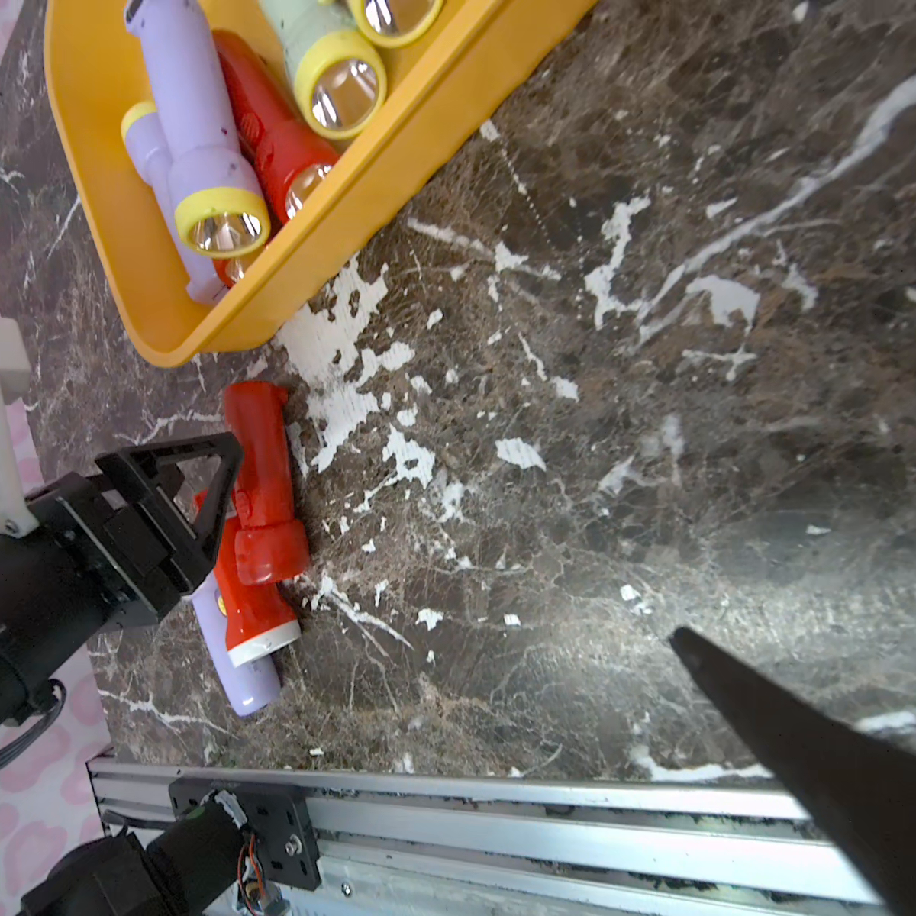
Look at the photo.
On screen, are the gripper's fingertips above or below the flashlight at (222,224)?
Below.

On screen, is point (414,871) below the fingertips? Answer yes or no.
Yes.

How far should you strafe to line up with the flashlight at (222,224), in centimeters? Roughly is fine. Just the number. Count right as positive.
-12

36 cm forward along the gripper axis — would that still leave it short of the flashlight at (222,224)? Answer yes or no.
No.

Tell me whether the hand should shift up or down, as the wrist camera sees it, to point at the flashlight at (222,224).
up

